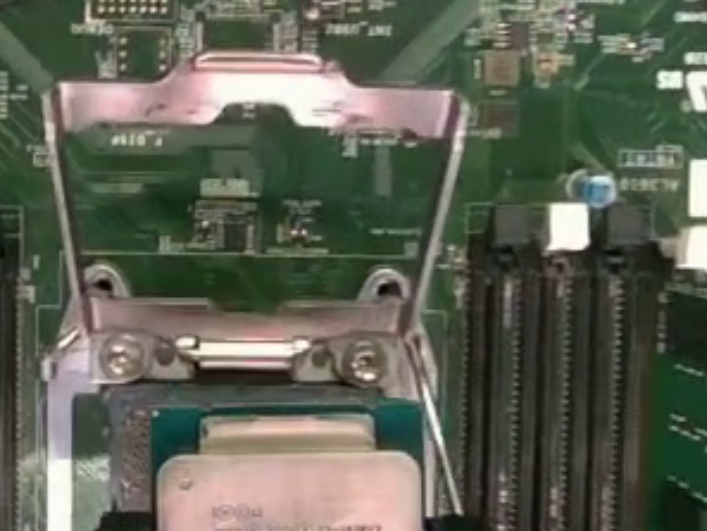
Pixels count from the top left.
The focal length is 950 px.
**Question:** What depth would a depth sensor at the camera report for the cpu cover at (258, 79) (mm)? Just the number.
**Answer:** 180

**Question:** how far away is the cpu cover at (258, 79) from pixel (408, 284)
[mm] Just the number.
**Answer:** 49

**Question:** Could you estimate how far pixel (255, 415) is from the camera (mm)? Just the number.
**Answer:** 158

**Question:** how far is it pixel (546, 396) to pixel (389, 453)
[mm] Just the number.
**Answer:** 47

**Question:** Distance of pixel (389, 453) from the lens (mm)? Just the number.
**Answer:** 157

